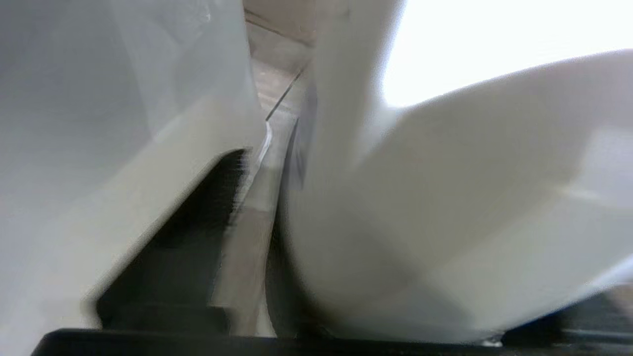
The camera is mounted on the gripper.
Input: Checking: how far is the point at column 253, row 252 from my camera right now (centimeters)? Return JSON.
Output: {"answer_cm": 26.3}
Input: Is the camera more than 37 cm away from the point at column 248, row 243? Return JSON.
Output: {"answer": false}
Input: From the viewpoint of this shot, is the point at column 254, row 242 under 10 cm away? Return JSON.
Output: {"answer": false}
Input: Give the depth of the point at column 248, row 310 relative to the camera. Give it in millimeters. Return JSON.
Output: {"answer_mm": 234}
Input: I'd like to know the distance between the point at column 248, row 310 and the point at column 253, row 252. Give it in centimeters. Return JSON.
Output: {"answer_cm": 4.6}
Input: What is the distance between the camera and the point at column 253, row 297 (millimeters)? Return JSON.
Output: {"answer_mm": 237}
